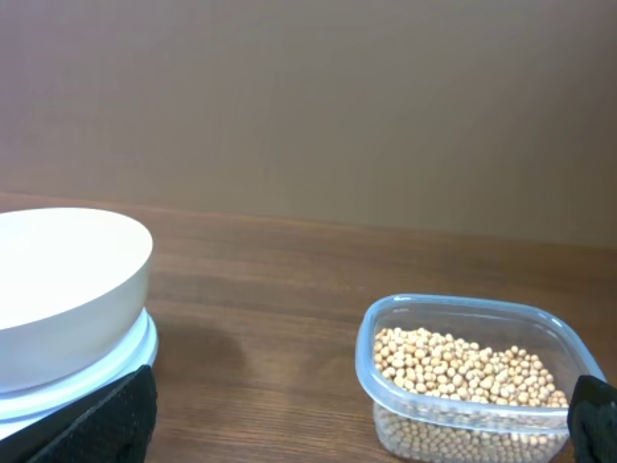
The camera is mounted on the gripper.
### If the hand keeps moving straight where it points, how far until the fingertips are level with the bowl located at <46, 265>? Measure in centimetres. Just the number.
24.2

### Which way, and how far, should the hand shift sideways to be centered on the bowl located at <46, 265>? Measure in centimetres.
left by 26.9

